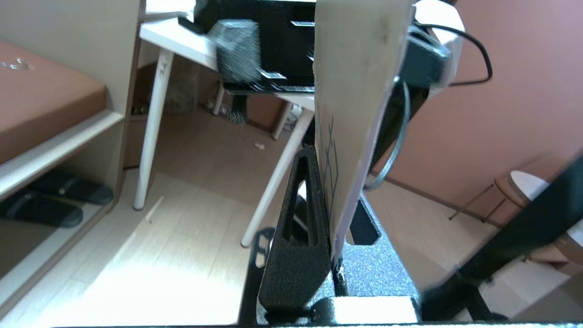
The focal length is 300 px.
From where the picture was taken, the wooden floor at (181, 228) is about 125 centimetres away.
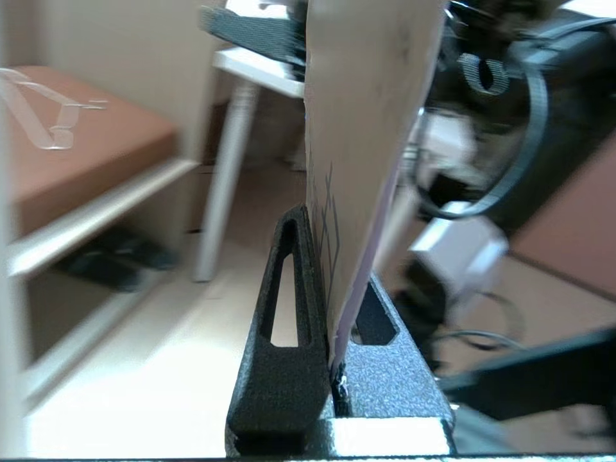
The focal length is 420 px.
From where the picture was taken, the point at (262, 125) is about 200 centimetres away.
